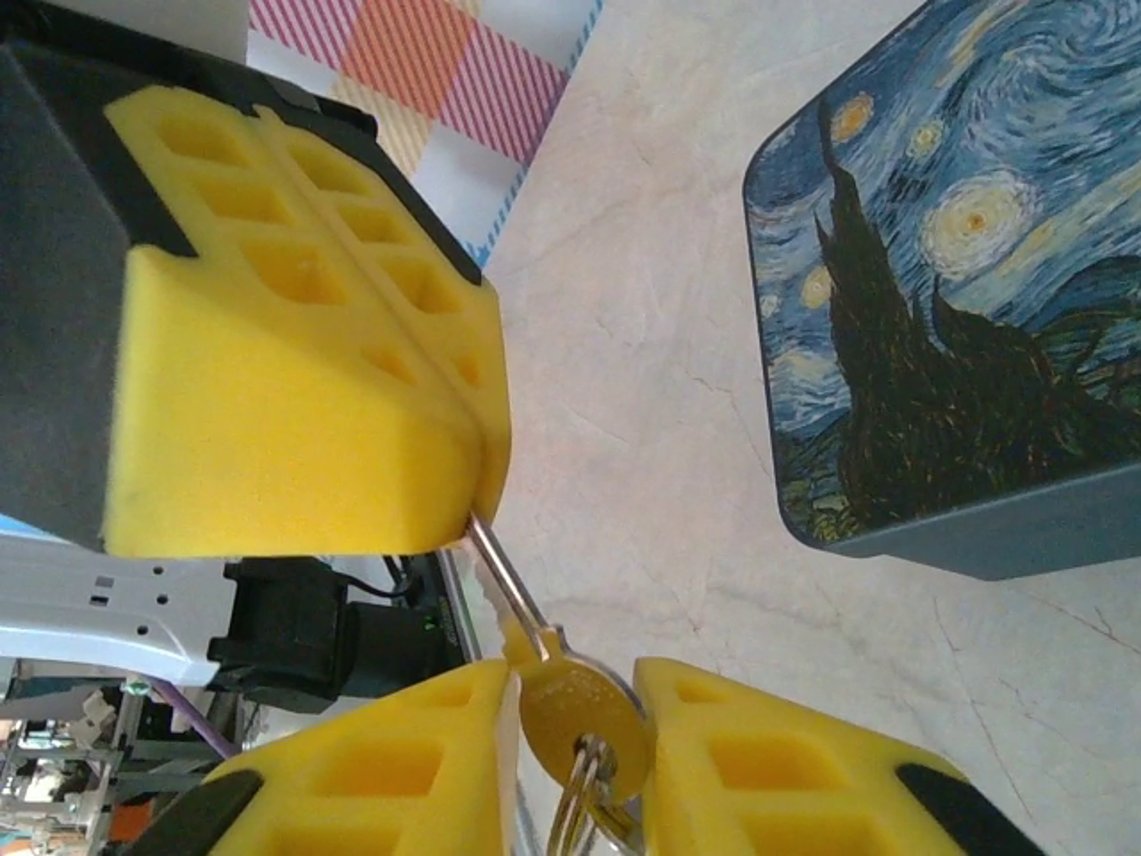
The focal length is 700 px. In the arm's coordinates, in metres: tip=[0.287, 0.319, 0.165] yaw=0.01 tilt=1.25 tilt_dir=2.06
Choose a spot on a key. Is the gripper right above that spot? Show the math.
Key: at (573, 696)
Going straight down, the gripper lands at: (1089, 757)
Offset right in the image ≈ 0.015 m (measured in the arm's xy plane; from this camera angle, the point appears left of the landing spot)
Offset up in the image ≈ -0.003 m
Image right, in the arm's axes = (cos(yaw), sin(yaw)) = (cos(0.01), sin(0.01)) = (1.000, 0.010)
Image up, in the arm's axes = (-sin(yaw), cos(yaw)) = (-0.010, 1.000)
Move = offset right * image right + offset up * image up = 0.015 * (1.000, 0.010) + (-0.003) * (-0.010, 1.000) = (0.015, -0.003) m
Target = tip + move = (0.287, 0.319) + (0.015, -0.003) = (0.302, 0.316) m
Distance to move = sqrt(0.015^2 + (-0.003)^2) = 0.015 m
Lined up (within 0.02 m)? 0.015 < 0.02, so yes
